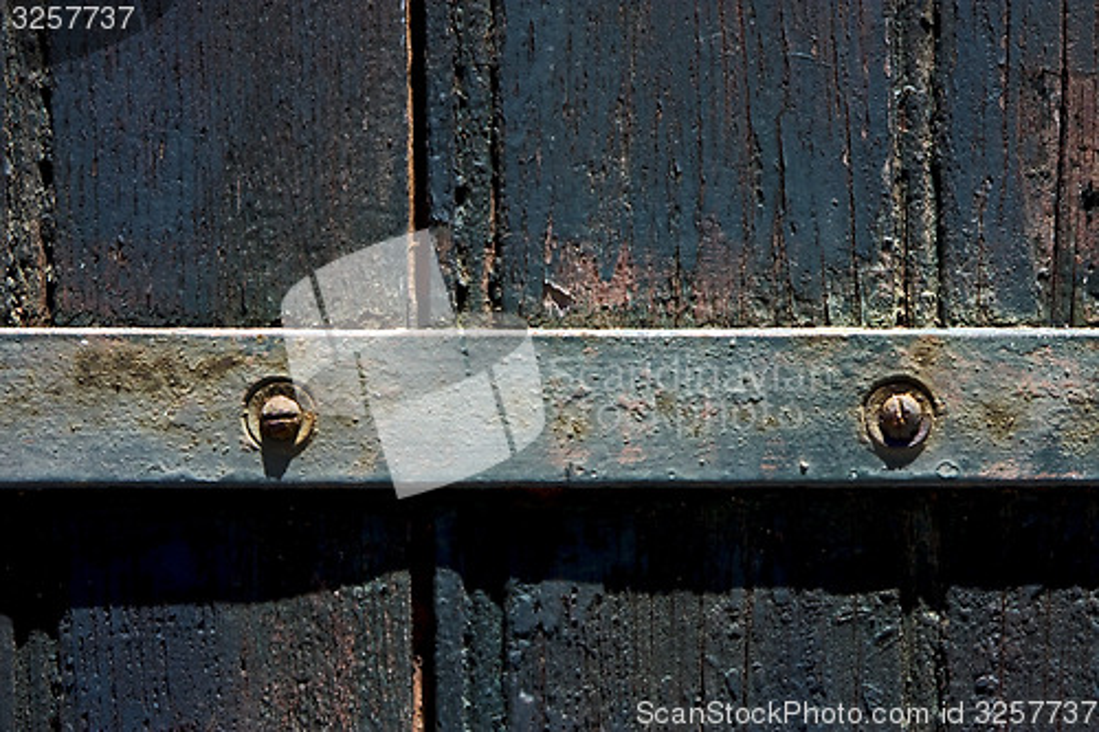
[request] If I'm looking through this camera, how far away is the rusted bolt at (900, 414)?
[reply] approximately 39.7 cm
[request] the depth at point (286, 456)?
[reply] approximately 40.0 cm
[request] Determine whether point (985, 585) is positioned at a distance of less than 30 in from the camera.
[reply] yes
